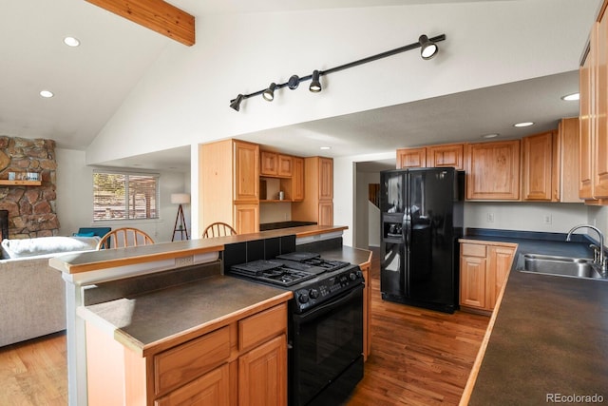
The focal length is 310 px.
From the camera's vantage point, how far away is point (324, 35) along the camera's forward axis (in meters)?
2.51

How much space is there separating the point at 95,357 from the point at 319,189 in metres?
3.89

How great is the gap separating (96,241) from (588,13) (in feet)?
14.6

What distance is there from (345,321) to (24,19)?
4.70 metres

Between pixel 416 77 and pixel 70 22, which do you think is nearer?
pixel 416 77

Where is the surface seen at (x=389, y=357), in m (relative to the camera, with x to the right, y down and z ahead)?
(0.71, 1.28, 2.52)

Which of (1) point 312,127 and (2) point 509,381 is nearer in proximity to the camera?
(2) point 509,381

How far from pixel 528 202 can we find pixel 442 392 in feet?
8.43

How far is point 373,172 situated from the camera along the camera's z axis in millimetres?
7195

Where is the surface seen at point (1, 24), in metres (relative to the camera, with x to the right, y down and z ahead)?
(-3.41, -2.01, 3.45)

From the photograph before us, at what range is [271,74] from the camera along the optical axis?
291 cm

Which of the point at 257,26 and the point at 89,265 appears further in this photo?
the point at 257,26

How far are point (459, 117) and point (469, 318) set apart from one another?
2.22 metres

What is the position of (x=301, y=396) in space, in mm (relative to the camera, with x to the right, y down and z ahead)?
(-12, 1000, 1583)

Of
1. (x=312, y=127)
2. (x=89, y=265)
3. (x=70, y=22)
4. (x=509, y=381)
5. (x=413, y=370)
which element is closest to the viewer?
(x=509, y=381)

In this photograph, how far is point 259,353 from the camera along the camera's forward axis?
141 cm

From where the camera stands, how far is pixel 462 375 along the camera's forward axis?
2283 millimetres

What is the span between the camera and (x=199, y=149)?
12.9ft

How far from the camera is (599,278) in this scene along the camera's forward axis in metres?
1.92

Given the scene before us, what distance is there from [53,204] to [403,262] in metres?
6.20

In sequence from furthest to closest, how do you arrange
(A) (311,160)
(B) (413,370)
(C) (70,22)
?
(A) (311,160) > (C) (70,22) > (B) (413,370)

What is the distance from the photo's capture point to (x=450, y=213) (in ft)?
11.2

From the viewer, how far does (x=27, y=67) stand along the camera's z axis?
13.0ft
